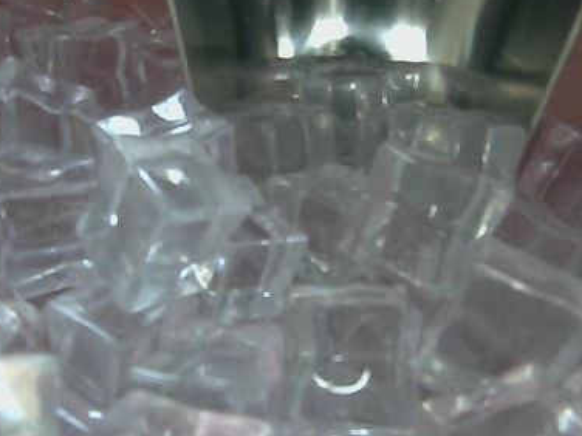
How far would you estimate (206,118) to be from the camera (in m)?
0.157

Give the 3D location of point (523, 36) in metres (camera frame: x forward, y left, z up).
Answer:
(0.159, -0.052, 0.040)

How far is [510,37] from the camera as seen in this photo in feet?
0.519

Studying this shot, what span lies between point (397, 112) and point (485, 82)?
0.86 inches

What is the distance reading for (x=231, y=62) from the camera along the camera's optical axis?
0.163 meters

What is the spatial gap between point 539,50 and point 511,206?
0.044m

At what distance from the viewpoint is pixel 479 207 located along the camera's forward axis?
13.7cm

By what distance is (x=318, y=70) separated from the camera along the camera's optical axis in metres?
0.165

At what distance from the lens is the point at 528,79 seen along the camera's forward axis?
160 mm

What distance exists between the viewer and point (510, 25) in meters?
0.158

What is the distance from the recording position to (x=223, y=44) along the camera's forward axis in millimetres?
162

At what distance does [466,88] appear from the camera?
165 mm

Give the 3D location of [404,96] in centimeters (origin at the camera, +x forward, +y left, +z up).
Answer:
(16.6, -2.6, 2.8)

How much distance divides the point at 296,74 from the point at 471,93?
0.041 m

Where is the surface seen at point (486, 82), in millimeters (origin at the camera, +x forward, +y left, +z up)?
(163, -45, 31)
